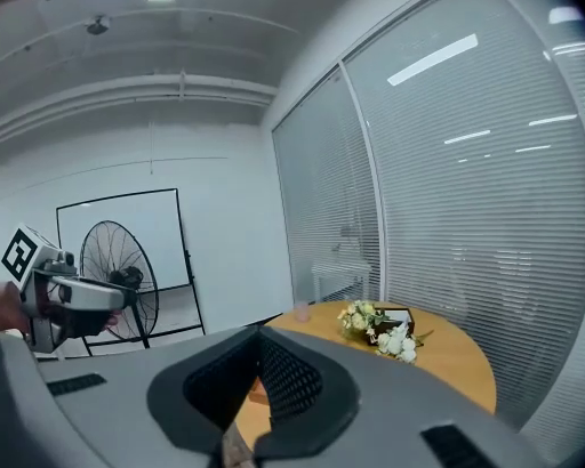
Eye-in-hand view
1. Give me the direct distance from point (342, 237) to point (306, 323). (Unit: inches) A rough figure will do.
28
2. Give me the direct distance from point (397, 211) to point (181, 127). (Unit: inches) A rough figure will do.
91
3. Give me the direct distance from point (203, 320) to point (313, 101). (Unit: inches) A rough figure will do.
99
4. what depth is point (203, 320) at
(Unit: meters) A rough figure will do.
1.71
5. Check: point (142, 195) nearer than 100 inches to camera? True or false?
true
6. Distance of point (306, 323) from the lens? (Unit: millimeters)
855
